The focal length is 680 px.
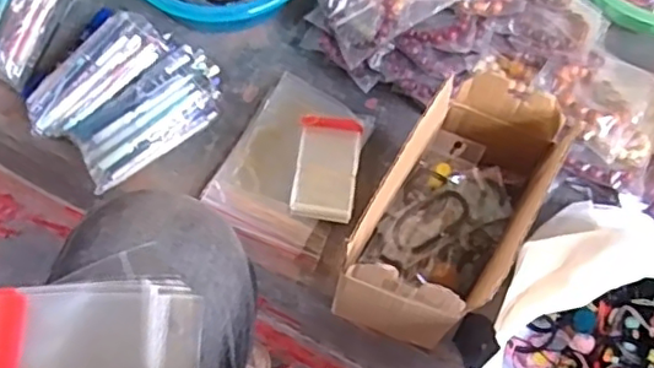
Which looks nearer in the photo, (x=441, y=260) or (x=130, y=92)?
(x=441, y=260)

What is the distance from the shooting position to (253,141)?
752 mm

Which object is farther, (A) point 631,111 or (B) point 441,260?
(A) point 631,111

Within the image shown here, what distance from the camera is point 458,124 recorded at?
66.0 cm

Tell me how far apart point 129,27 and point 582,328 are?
565 mm

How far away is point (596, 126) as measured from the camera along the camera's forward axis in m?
0.698

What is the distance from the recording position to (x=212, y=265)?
42.0 cm

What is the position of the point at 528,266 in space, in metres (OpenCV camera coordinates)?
(0.180, 0.074, 0.608)

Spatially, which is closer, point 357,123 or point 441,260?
point 441,260

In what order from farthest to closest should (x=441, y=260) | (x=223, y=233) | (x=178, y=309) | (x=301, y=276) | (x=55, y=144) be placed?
(x=55, y=144), (x=301, y=276), (x=441, y=260), (x=223, y=233), (x=178, y=309)

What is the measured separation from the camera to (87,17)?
0.830 m

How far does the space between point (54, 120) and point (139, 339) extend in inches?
15.76

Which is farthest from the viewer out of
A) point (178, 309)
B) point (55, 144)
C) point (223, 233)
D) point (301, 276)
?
point (55, 144)

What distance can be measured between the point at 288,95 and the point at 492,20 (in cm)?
23.3

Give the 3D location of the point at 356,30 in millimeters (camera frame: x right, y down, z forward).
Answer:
(32, -168, 759)

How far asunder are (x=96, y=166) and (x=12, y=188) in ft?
0.945

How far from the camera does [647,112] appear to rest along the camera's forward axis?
0.747 m

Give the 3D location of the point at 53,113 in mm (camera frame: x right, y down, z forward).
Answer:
(-281, -72, 700)

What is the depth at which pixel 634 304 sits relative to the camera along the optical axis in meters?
0.662

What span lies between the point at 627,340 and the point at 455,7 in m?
0.379

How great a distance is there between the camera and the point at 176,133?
72.7 centimetres

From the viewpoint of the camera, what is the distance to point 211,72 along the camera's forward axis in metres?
0.774

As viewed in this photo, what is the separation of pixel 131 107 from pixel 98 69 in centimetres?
5.6
